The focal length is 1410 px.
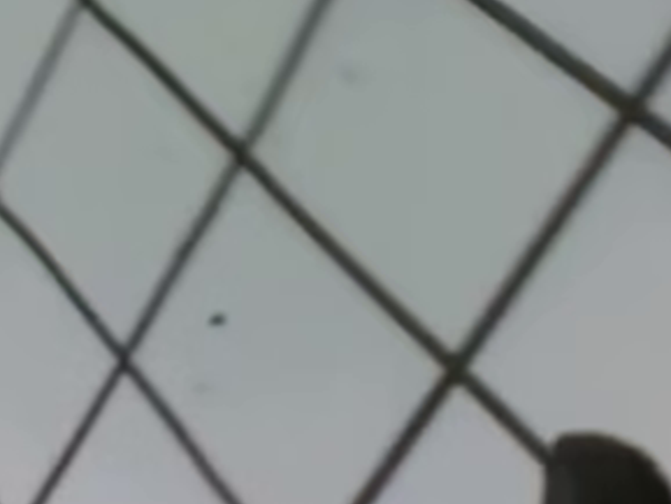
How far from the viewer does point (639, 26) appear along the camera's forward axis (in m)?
0.17

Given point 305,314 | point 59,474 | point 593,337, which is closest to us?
point 593,337

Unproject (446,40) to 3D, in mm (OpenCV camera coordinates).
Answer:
(15, -28, 186)

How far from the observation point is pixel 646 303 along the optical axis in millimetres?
168

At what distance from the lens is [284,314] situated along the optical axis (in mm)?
200

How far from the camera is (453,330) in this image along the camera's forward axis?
0.602 feet

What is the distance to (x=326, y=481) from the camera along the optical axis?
194 mm

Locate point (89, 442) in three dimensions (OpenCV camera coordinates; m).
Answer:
(-0.039, 0.030, 0.223)

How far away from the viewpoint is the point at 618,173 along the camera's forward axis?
0.17 metres

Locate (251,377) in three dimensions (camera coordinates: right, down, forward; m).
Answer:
(-0.012, 0.018, 0.203)

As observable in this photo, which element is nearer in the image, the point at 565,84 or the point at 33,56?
the point at 565,84

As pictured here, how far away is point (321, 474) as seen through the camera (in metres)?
0.19

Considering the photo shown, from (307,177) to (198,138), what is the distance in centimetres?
2.3

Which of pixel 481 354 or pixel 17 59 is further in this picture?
pixel 17 59

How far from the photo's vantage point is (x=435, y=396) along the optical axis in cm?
18.5

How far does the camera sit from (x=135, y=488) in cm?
21.6

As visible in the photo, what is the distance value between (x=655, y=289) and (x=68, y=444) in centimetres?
10.1

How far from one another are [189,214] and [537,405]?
63 mm

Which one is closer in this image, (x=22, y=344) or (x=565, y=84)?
(x=565, y=84)

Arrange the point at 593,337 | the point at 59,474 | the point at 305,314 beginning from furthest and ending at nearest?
the point at 59,474
the point at 305,314
the point at 593,337
